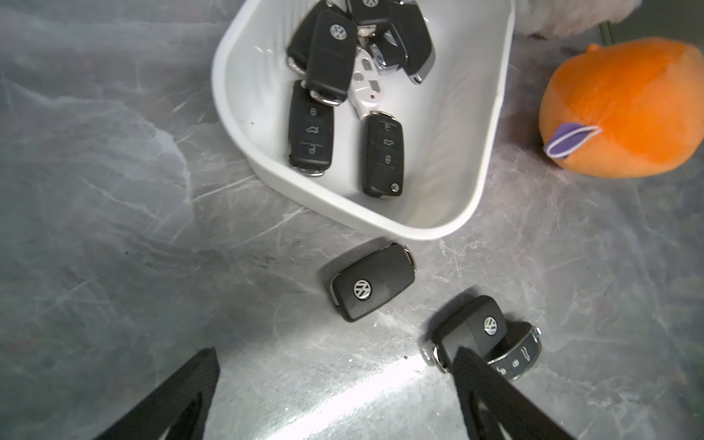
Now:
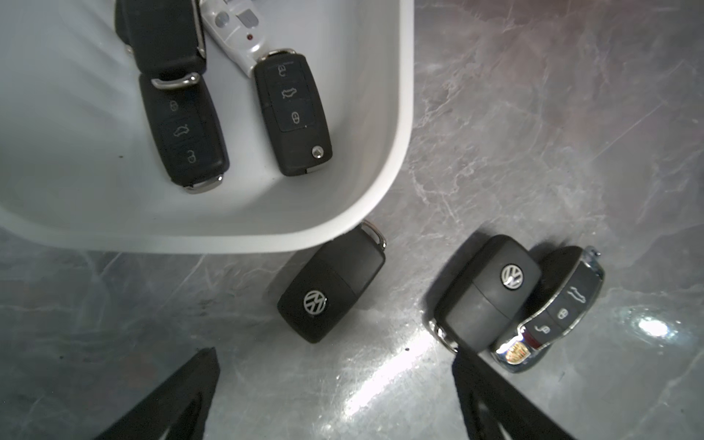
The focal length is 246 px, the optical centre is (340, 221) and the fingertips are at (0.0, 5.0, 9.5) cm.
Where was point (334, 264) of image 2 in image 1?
[380, 268]
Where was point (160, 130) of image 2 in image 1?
[297, 122]
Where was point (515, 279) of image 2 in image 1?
[492, 328]
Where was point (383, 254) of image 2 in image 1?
[414, 275]
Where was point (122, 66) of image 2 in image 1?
[280, 69]
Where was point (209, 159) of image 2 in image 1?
[323, 157]
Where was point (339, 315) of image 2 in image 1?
[374, 307]
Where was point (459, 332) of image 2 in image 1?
[450, 353]
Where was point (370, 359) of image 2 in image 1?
[377, 354]
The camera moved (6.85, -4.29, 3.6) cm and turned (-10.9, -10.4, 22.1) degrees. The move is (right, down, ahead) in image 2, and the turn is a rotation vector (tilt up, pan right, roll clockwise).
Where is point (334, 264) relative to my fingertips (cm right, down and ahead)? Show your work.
In image 1: (380, 268)
Lens distortion: small
Without the rotation = (380, 268) rotated by (10.9, 10.4, -22.1) degrees = (433, 195)
Shift in x = 433 − 334 = 99 px
Pixels from centre = 433 − 340 = 93 px
Depth = (focal length × move right − pixels from centre × move ahead) ÷ shift = (246 × 6.85 − 93 × 3.6) ÷ 99 = (1685.1 − 334.8) ÷ 99 = 1350.3 ÷ 99 = 13.6 cm
Right of the camera = (x − centre x) × depth ÷ focal length = (334 − 340) × 13.6 ÷ 246 = -0.3 cm
Down from the camera = (y − centre y) × depth ÷ focal length = (264 − 221) × 13.6 ÷ 246 = 2.4 cm
From the fingertips = (right, down, depth) − fingertips = (-0.3, 2.4, 13.6) − (0.0, 5.0, 9.5) = (-0.3, -2.6, 4.1) cm
If I closed now, would that point be between the fingertips? no
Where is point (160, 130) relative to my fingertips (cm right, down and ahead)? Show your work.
In image 1: (297, 122)
Lens distortion: small
Without the rotation = (297, 122) rotated by (10.9, 10.4, -22.1) degrees = (294, 85)
Shift in x = 294 − 160 = 134 px
Pixels from centre = 294 − 340 = -46 px
Depth = (focal length × move right − pixels from centre × move ahead) ÷ shift = (246 × 6.85 − (-46) × 3.6) ÷ 134 = (1685.1 − (-165.6)) ÷ 134 = 1850.7 ÷ 134 = 13.8 cm
Right of the camera ≈ -10.1 cm
Down from the camera ≈ -4.9 cm
From the fingertips = (right, down, depth) − fingertips = (-10.1, -4.9, 13.8) − (0.0, 5.0, 9.5) = (-10.1, -9.9, 4.3) cm
If I closed now, would that point be between the fingertips? no
